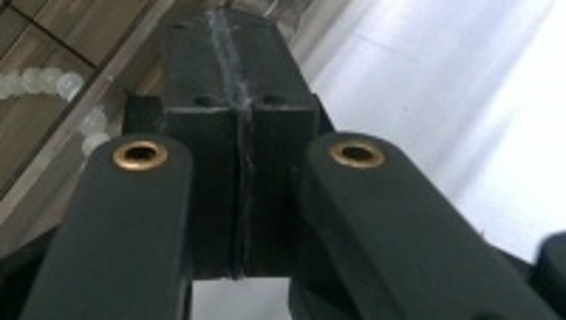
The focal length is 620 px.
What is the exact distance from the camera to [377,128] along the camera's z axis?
144 millimetres

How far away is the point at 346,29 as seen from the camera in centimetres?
15.6

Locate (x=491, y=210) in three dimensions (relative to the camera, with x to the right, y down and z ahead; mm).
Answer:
(40, 10, 131)

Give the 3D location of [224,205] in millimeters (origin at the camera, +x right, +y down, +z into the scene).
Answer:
(-9, 6, 89)

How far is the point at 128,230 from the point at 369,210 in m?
0.026

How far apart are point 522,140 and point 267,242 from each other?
0.219 feet

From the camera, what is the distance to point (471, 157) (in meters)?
0.136

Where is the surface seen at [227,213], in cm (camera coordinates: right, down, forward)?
(-0.8, 0.8, 9.0)

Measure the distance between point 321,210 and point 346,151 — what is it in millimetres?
11

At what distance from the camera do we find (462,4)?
14.8 centimetres

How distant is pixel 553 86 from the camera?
0.135m

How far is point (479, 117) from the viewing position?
0.453 ft

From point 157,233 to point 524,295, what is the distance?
35 millimetres

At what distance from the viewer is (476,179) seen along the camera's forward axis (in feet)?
0.439

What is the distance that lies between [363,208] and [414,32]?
0.291 ft

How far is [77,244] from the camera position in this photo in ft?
0.201

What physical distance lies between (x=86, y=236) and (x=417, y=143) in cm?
9.3

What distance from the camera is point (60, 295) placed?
5.5 centimetres
